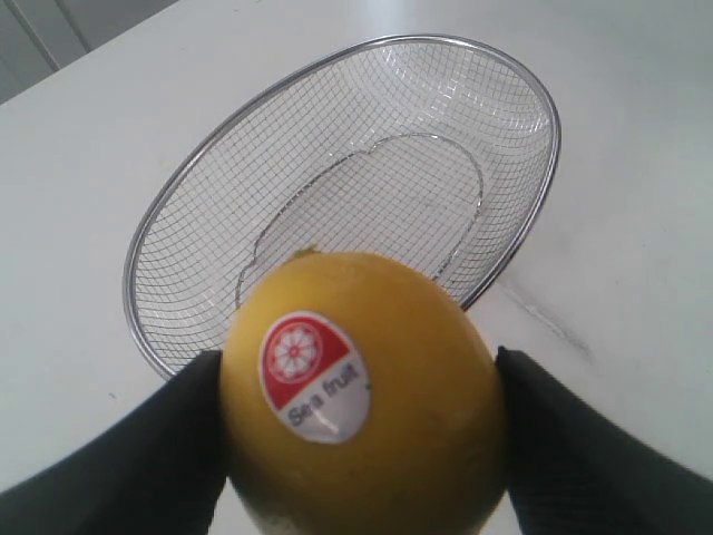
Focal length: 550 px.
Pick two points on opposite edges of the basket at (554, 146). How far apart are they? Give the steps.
Physical span ~ 30.4 cm
Opposite edges: (130, 242), (560, 141)
Span in the image = sqrt((560 - 130)**2 + (242 - 141)**2) = 442 px
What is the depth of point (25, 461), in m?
0.34
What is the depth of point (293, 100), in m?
0.44
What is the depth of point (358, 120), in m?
0.45
